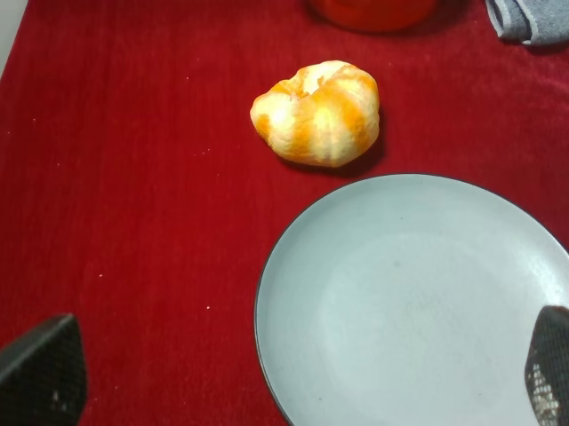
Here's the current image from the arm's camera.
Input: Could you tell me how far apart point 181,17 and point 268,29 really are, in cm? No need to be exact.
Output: around 9cm
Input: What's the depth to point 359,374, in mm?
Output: around 350mm
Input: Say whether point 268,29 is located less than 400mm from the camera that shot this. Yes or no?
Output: no
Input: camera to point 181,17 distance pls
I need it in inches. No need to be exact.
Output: around 22in
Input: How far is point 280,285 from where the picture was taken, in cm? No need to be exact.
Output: around 37cm
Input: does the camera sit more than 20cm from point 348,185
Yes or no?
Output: yes
